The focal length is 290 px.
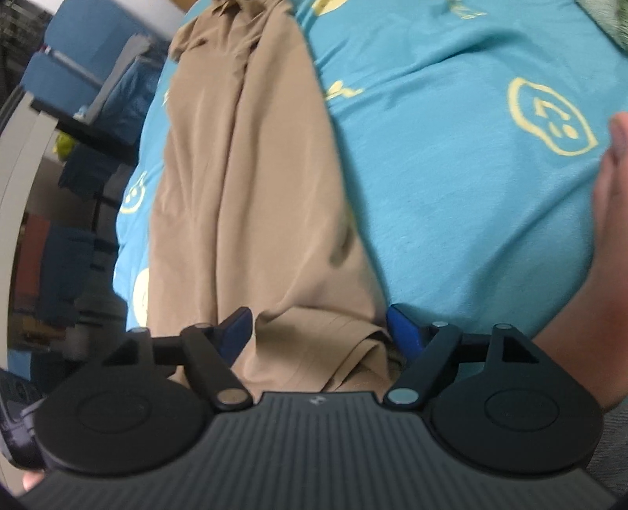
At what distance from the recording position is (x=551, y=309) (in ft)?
0.39

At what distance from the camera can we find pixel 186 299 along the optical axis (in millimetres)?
233

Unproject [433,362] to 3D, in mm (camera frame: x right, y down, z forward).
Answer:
(32, 33, 73)

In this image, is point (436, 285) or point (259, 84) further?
point (259, 84)

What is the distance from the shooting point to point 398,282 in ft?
0.54

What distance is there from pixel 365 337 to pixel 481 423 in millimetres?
81

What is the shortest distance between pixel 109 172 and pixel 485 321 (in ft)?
4.91

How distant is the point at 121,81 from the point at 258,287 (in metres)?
1.07

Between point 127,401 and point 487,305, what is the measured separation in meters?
0.16

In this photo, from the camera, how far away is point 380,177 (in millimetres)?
185

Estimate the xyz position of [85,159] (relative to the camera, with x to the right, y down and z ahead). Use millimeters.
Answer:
(-1036, -382, 952)

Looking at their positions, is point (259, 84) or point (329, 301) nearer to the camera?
point (329, 301)

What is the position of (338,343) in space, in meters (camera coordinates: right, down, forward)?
(0.009, 0.045, 0.129)

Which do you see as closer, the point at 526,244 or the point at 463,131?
the point at 526,244

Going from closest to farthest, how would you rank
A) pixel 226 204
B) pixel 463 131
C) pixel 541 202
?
pixel 541 202, pixel 463 131, pixel 226 204

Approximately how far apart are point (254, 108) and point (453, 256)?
7.86 inches

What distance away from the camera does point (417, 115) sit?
184 mm

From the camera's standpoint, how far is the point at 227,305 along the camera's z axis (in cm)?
18.0

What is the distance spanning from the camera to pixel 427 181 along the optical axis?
17.1cm

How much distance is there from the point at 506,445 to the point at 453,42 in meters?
0.25

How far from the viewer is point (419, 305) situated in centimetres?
15.7

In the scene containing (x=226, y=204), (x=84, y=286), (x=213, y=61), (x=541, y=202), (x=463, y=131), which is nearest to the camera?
(x=541, y=202)

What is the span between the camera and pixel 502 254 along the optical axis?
5.50 inches
